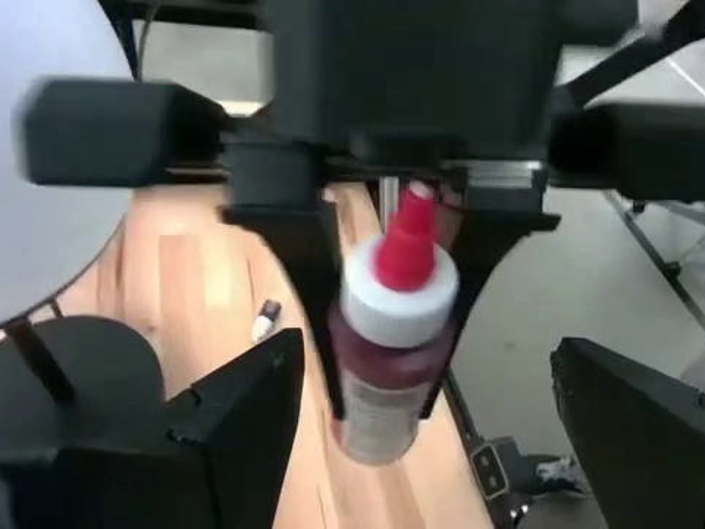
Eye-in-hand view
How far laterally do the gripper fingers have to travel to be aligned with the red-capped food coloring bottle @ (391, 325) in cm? My estimate is 1.0 cm to the left.
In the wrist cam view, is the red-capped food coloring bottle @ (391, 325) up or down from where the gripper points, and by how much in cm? The red-capped food coloring bottle @ (391, 325) is 0.5 cm up.
